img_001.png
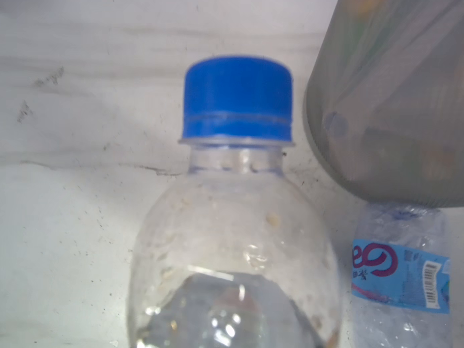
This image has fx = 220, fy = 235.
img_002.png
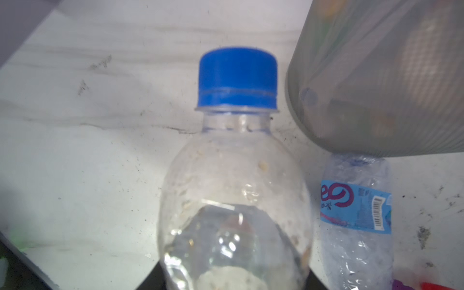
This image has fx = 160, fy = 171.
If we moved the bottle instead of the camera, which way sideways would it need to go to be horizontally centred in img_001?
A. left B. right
A
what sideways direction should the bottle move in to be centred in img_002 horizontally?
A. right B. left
B
